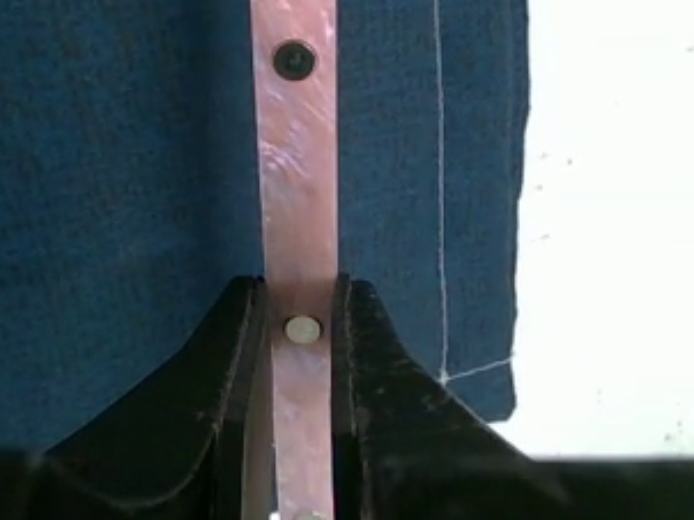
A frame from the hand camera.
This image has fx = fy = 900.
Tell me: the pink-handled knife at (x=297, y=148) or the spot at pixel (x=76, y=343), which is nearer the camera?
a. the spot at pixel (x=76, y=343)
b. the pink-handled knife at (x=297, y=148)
b
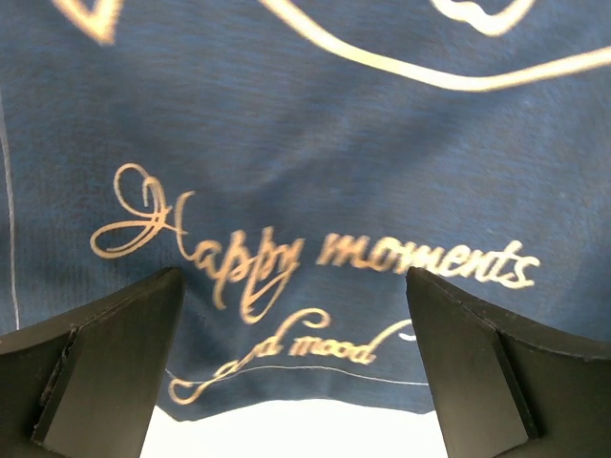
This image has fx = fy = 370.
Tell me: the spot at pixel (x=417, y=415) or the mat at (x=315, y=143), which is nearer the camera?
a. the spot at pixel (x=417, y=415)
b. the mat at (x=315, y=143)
b
